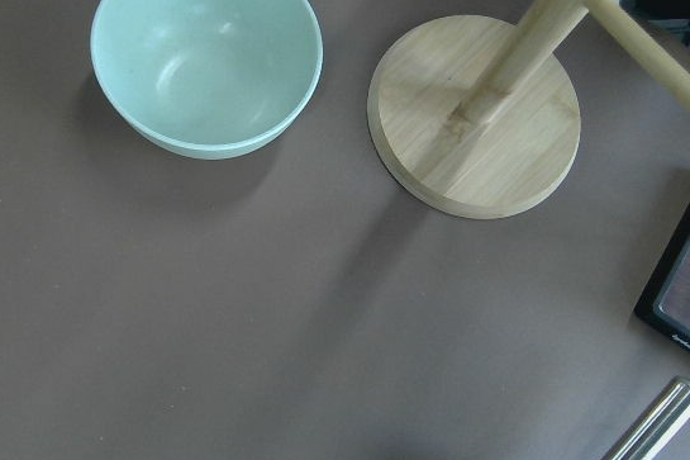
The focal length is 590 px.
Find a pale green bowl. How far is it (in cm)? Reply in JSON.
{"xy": [207, 63], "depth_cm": 39.0}
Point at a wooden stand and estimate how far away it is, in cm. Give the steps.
Position in the image: (471, 105)
Endpoints: (471, 16), (568, 169)
Apparent span = sqrt((568 - 471)^2 + (169 - 16)^2) = 181 px
Real span ≈ 12.8 cm
Depth = focal length * real span / apparent span = 590 * 12.8 / 181 = 41.7 cm
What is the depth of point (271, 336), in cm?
36.3
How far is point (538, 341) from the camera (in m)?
0.38
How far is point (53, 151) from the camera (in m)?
0.38
